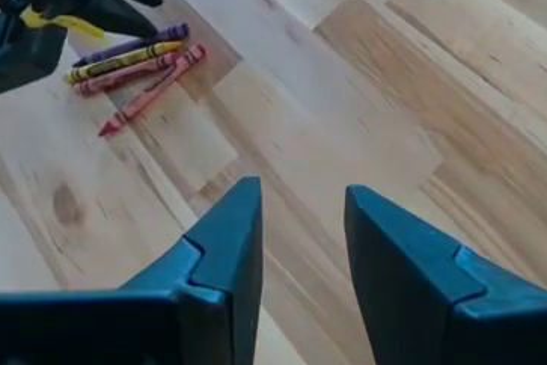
A vertical line starts at the photo's centre and slides sideways. To reach a side edge without ever crossing the yellow crayon near (131,58), which way should it slide, left or right? Answer: right
Would packing the purple crayon near (175,33) away shrink the tally of items left of the gripper in the camera's view? Answer: yes
